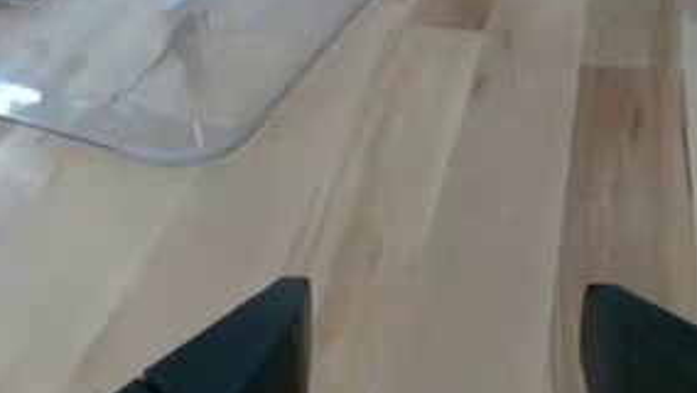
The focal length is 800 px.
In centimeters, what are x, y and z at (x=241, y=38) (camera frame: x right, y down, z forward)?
(-4.0, -6.0, 30.5)

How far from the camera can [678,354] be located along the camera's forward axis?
8.1cm

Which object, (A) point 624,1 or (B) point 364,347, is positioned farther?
(A) point 624,1

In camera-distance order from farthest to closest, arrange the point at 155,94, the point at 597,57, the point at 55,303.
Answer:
the point at 597,57 → the point at 155,94 → the point at 55,303

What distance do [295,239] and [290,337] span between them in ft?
0.616

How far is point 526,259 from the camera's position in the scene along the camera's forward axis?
26.0 cm

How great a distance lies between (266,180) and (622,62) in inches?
6.49

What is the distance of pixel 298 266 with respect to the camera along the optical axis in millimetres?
266

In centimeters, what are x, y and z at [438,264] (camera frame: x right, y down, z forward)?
(3.0, 2.2, 26.1)

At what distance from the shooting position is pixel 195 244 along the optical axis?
0.276 m

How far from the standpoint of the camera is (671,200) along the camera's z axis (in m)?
0.276

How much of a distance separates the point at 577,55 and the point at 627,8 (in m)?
0.050

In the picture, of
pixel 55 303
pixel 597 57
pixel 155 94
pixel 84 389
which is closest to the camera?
pixel 84 389

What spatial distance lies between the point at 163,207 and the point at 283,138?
5.5 centimetres

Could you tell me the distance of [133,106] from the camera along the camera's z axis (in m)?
0.303

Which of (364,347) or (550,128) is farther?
(550,128)

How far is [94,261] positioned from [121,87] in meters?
0.068

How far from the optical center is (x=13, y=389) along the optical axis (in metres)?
0.237

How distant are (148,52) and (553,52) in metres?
0.175

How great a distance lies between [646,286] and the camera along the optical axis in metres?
0.248

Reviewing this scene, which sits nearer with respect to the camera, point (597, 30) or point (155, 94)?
point (155, 94)

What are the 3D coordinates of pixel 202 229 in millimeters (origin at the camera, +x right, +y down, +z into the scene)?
(-51, 12, 281)

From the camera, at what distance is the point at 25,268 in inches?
10.78
